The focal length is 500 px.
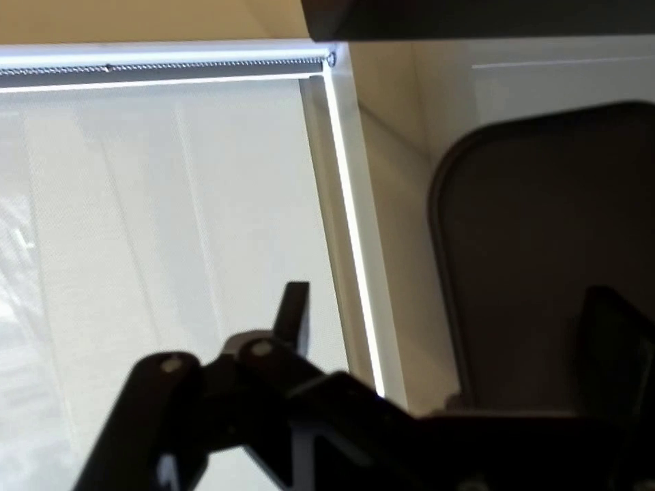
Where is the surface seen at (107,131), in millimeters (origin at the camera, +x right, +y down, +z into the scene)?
(-288, -150, 670)

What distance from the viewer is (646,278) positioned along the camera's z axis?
18.9cm

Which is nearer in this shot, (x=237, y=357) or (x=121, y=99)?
(x=237, y=357)

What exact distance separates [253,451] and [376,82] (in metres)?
0.651

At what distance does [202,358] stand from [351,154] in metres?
0.361

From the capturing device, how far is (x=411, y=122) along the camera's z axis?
2.359 feet

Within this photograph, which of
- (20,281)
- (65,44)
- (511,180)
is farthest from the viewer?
(20,281)

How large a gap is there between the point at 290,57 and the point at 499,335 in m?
0.626

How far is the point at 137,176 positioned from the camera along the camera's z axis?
0.684 m

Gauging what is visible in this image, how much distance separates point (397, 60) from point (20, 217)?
53.7cm

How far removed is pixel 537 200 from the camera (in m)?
0.185

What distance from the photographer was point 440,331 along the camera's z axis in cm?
75.3

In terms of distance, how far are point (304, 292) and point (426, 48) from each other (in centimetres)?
63.7

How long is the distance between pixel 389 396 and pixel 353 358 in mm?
82

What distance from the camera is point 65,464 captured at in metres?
0.666

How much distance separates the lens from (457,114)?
2.181 ft

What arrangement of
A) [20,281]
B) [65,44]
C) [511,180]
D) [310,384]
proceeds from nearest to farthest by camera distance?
1. [310,384]
2. [511,180]
3. [65,44]
4. [20,281]

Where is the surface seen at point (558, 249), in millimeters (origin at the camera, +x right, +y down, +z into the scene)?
(87, 2, 185)

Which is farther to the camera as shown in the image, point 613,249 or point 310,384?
point 613,249

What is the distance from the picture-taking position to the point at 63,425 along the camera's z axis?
665 mm

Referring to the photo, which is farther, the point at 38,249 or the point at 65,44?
the point at 38,249

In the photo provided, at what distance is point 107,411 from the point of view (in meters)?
0.680

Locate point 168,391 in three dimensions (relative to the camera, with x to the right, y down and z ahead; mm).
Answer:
(-31, 29, 99)
